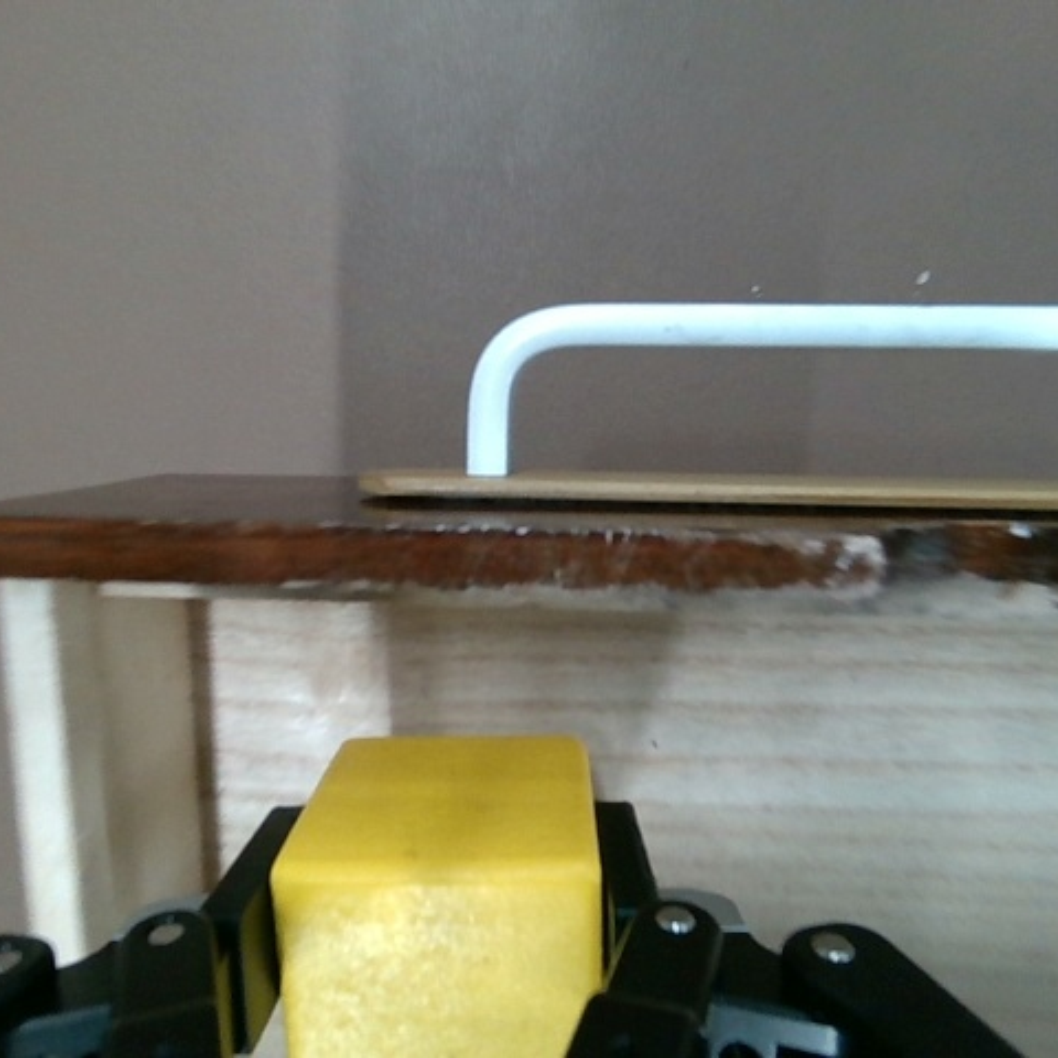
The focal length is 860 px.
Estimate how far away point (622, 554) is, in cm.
11.6
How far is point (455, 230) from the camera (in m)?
0.290
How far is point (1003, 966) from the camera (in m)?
0.195
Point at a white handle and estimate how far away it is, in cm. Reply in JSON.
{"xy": [1032, 329], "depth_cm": 14.3}
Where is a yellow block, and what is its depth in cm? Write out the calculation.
Pixel: (435, 880)
Opposite edges: (274, 897), (600, 897)
Size in the image = 600 - 274 = 326 px
Real size ~ 4.8 cm
Depth = focal length * real size / size in the image = 860 * 4.8 / 326 = 12.7 cm
